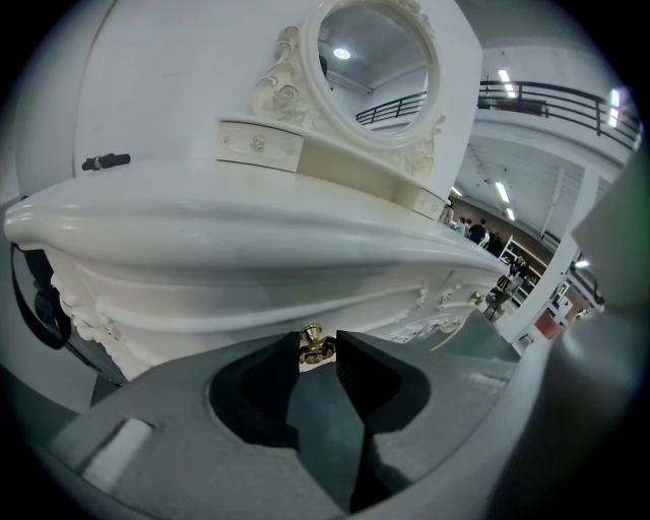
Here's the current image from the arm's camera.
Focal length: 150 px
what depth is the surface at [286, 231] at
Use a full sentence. Looking through the camera, the surface at [286, 231] is about 1.9 in away.
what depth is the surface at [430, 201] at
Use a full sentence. Looking through the camera, the surface at [430, 201] is about 17.5 in away.
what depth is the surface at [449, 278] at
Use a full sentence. Looking through the camera, the surface at [449, 278] is about 7.4 in away.
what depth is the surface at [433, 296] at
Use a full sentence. Looking through the camera, the surface at [433, 296] is about 7.8 in away.
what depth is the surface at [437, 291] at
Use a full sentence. Looking through the camera, the surface at [437, 291] is about 7.7 in away.
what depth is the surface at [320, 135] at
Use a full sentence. Looking through the camera, the surface at [320, 135] is about 10.6 in away.
